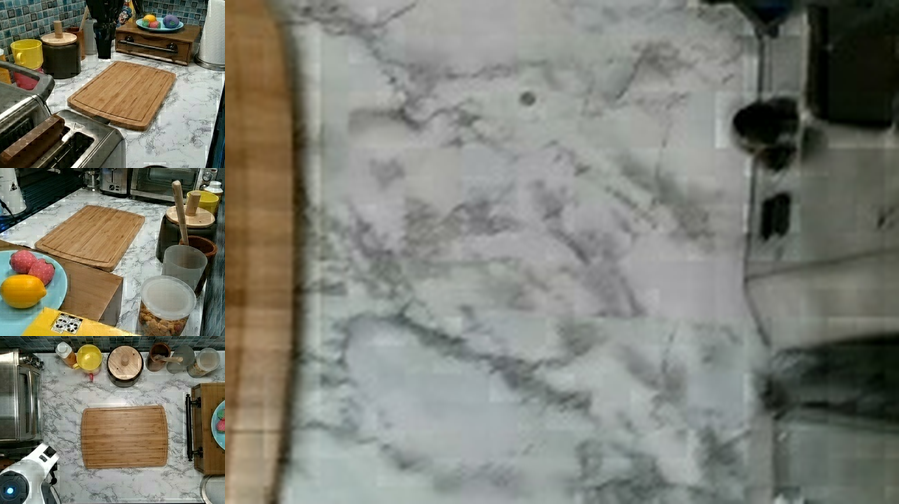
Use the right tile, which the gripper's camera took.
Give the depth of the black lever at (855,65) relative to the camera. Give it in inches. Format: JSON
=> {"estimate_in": 12.1}
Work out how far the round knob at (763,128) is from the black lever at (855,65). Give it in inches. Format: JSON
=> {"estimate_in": 3.6}
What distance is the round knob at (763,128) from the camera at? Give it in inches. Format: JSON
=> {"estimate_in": 15.7}
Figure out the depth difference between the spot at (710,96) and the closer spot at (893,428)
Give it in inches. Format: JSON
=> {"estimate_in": 5.4}
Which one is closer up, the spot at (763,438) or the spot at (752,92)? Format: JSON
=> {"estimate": "spot at (763,438)"}
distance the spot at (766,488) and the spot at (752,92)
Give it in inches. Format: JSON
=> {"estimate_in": 6.6}
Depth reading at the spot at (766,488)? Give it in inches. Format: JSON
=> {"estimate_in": 15.4}
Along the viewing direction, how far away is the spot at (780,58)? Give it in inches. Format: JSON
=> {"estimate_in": 17.1}
